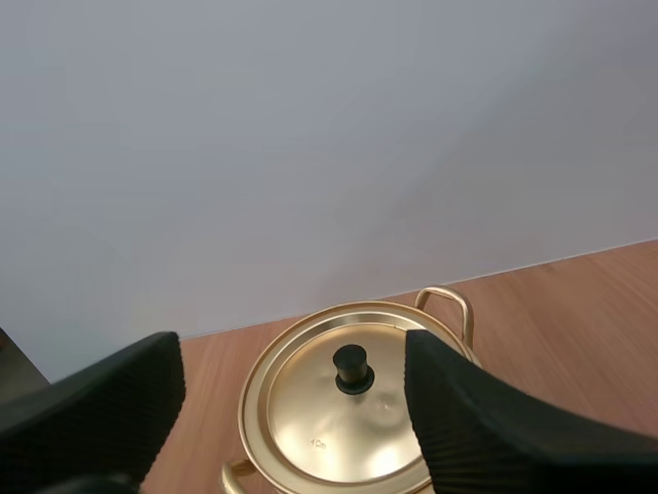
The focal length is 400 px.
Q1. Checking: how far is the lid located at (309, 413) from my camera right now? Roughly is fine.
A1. Roughly 27 centimetres from the viewpoint.

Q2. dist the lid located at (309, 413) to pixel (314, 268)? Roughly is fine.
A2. Somewhere around 21 centimetres.

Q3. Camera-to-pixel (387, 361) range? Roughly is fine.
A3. Depth: 29 centimetres.

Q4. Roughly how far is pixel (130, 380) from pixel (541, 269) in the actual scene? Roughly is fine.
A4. Roughly 45 centimetres in a straight line.

